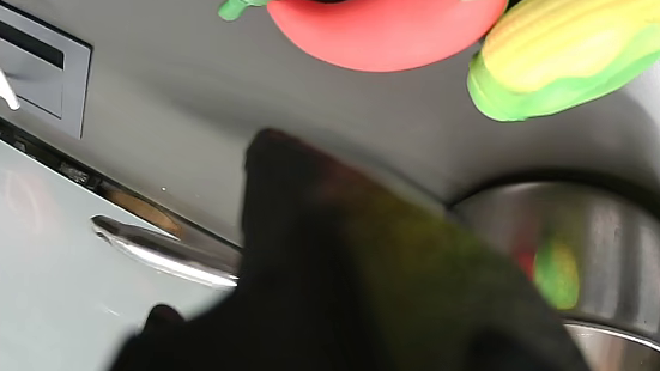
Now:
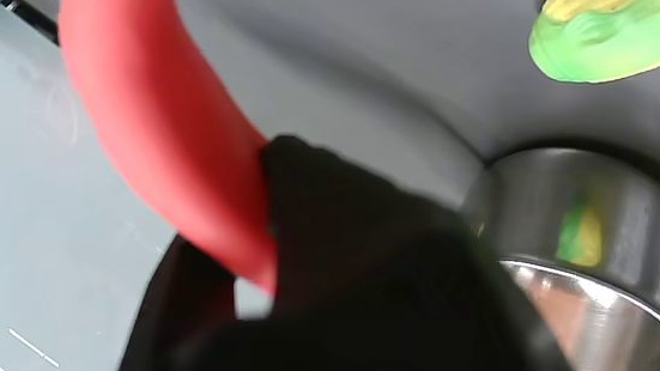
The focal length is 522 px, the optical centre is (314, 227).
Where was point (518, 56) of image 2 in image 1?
[461, 104]
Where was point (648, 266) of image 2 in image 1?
[625, 291]
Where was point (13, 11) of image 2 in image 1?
out of view
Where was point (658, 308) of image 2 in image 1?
[639, 333]
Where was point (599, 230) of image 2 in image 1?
[572, 266]
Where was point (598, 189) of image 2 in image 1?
[564, 222]
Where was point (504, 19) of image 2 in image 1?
[446, 67]
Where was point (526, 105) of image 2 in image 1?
[480, 146]
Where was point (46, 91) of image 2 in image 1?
[2, 188]
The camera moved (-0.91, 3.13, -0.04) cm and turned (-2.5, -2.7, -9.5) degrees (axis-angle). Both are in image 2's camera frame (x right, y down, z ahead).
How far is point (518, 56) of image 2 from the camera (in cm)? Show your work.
Same point in image 1: (461, 104)
Lens distortion: too large to triangulate
Depth: about 25.7 cm
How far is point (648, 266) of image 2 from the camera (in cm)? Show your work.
Same point in image 1: (625, 291)
Lens distortion: too large to triangulate
Depth: about 22.6 cm
